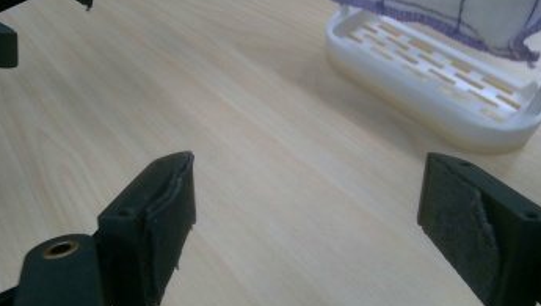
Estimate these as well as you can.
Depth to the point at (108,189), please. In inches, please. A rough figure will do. 9 inches from the camera.
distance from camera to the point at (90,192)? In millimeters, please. I'd say 237 millimeters.
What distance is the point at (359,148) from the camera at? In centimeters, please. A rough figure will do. Its depth is about 23 centimeters.
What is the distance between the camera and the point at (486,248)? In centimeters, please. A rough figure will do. Depth: 7 centimeters.
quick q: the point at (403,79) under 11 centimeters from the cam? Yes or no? no
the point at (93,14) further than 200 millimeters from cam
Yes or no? yes
